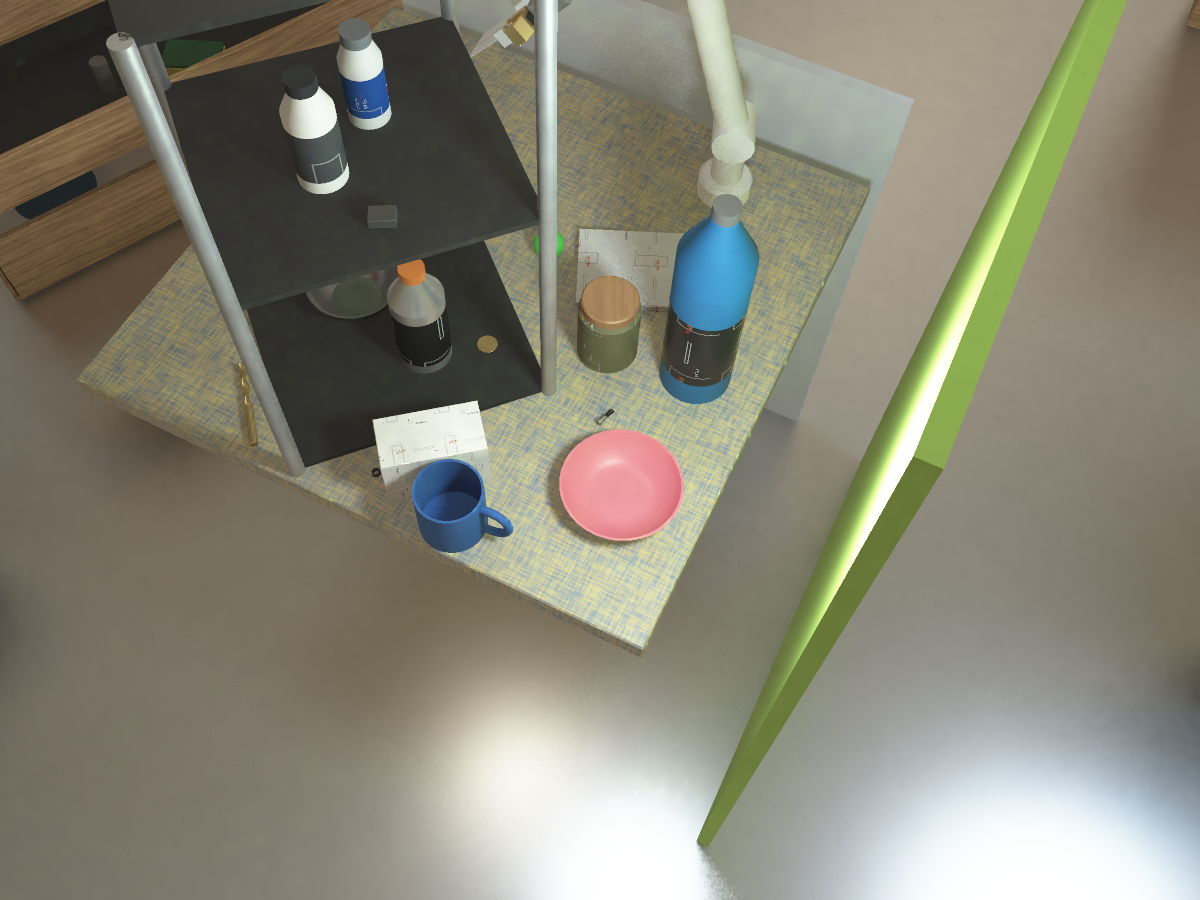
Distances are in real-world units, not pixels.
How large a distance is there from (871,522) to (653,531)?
456 mm

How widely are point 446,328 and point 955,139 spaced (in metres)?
1.632

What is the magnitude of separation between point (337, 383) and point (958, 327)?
0.795m

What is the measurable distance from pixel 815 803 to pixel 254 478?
1.125 metres

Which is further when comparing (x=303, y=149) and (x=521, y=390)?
(x=521, y=390)

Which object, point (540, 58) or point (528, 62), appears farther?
point (528, 62)

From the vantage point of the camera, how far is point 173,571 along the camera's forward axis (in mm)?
2022

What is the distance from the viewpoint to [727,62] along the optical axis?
1363 millimetres

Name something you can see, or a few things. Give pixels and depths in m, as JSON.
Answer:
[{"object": "box", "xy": [429, 443], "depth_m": 1.289}, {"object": "bottle", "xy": [312, 132], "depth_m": 1.071}]

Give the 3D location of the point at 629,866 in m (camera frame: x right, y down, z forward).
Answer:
(0.046, 0.646, 1.813)

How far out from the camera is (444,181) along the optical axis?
1.157 m

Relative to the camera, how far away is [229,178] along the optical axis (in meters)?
1.149

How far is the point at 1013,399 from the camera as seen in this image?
88.62 inches

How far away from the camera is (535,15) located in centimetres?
92.0

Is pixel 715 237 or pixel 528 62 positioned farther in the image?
pixel 528 62

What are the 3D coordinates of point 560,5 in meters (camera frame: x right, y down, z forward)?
(-0.044, -0.491, 1.290)

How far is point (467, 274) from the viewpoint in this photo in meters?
1.489

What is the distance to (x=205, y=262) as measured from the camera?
100.0 centimetres
